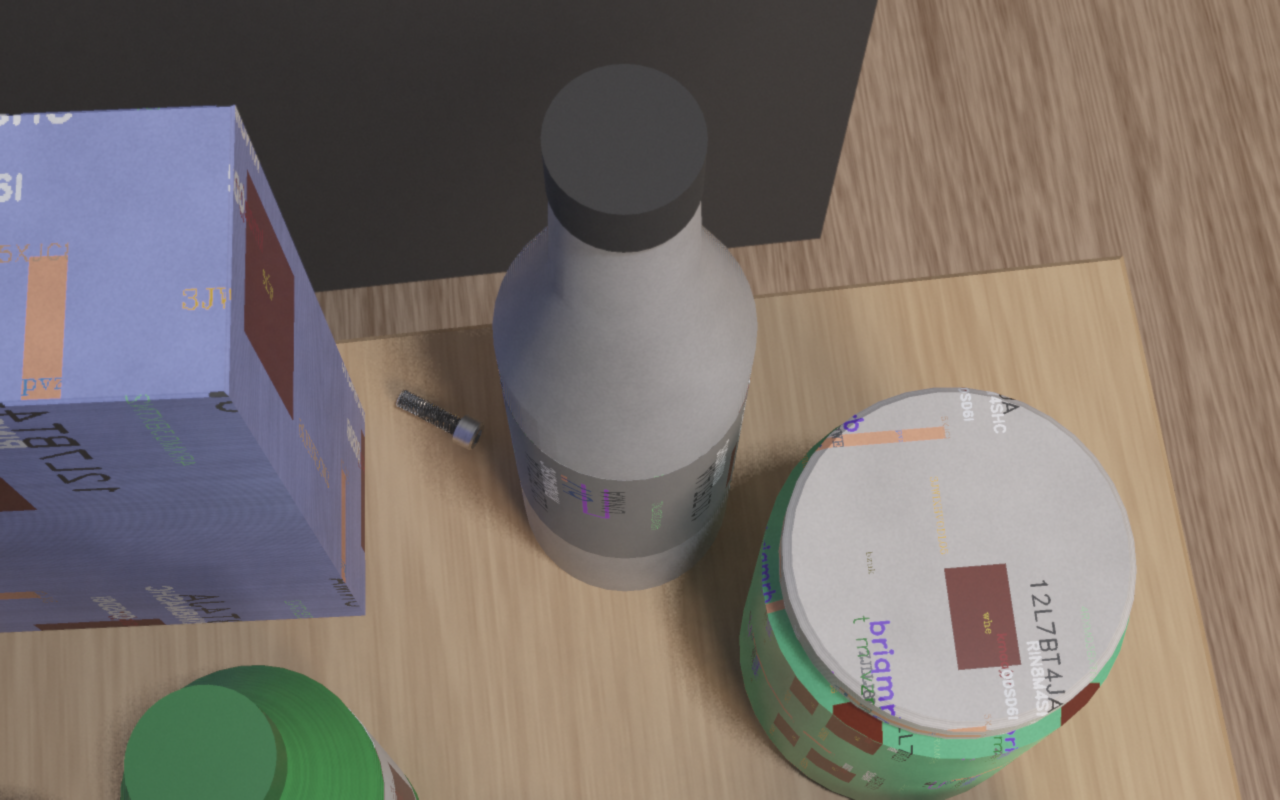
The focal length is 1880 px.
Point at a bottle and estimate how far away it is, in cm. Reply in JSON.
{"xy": [625, 338], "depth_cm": 38.5}
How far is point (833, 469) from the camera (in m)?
0.434
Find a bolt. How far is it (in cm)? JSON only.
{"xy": [443, 419], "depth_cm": 55.6}
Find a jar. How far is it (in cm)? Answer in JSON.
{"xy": [934, 594], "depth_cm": 42.4}
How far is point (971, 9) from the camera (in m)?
1.334
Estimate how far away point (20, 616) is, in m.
0.522
